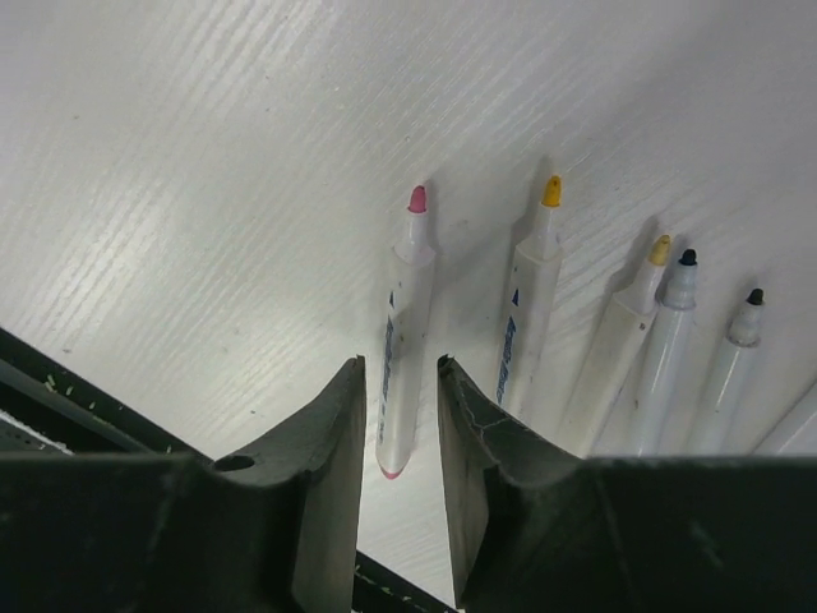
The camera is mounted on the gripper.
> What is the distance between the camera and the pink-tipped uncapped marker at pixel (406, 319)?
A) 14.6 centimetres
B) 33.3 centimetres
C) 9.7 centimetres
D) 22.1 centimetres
A) 14.6 centimetres
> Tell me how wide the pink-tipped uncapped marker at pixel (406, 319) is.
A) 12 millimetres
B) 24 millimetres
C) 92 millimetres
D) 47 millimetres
A) 12 millimetres
